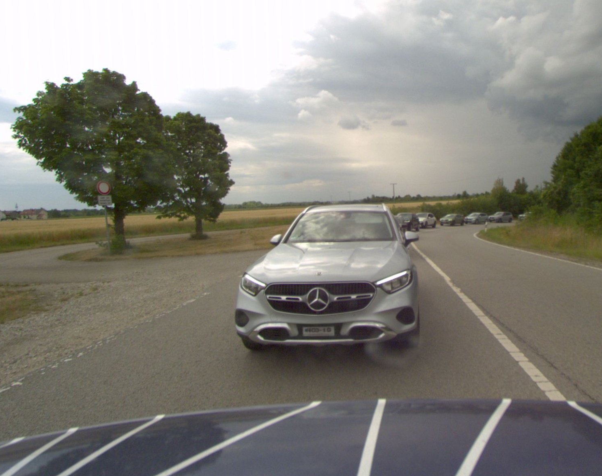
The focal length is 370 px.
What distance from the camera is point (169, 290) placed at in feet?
31.5

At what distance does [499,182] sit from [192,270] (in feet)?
219

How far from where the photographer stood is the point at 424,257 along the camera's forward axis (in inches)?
497

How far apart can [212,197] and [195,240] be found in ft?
12.1

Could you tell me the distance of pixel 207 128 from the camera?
25.4 m

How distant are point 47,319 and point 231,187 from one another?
19.6m

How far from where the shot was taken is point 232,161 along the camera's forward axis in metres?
27.0

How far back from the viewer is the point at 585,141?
950 inches

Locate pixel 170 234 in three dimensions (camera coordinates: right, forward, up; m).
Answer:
(-9.87, 32.91, 0.37)

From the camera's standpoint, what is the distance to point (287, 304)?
3.41 meters

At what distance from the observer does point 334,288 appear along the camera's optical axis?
3.40m

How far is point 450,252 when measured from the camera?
14.1 metres

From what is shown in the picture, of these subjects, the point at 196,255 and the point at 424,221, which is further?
the point at 424,221

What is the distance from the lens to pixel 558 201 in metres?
24.0

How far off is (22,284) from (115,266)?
309 centimetres

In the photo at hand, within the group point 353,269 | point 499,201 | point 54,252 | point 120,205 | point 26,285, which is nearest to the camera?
point 353,269

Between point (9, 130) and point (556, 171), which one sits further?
point (556, 171)

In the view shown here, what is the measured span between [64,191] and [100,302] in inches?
500

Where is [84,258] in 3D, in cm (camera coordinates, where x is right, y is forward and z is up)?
(-905, 1882, -80)

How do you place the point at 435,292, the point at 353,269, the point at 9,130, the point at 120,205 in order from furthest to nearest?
the point at 120,205 → the point at 9,130 → the point at 435,292 → the point at 353,269

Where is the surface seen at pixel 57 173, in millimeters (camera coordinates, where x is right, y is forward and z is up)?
(-9733, 17913, 2778)

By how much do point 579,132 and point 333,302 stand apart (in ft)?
110

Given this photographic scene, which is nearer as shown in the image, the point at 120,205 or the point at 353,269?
the point at 353,269
